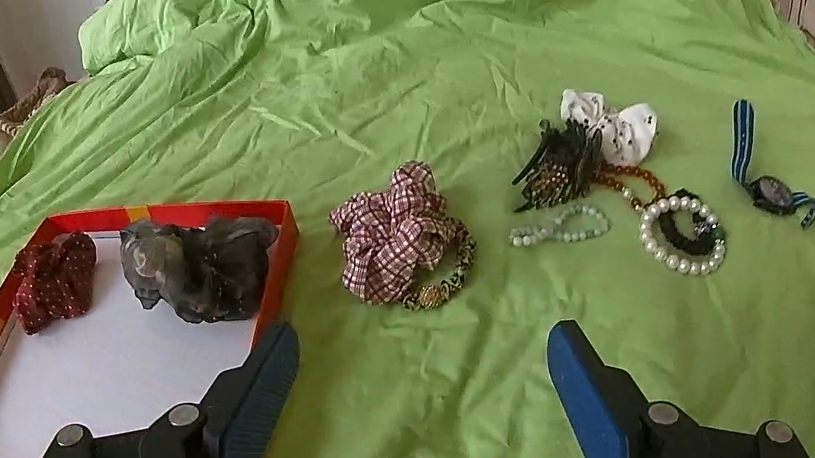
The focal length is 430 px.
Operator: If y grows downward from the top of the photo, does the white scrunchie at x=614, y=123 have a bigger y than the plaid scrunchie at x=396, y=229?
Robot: No
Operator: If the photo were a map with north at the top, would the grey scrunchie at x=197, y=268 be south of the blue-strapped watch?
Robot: Yes
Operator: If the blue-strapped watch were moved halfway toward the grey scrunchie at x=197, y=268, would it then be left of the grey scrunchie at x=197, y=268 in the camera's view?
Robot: No
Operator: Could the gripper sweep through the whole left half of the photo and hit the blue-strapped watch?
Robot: No
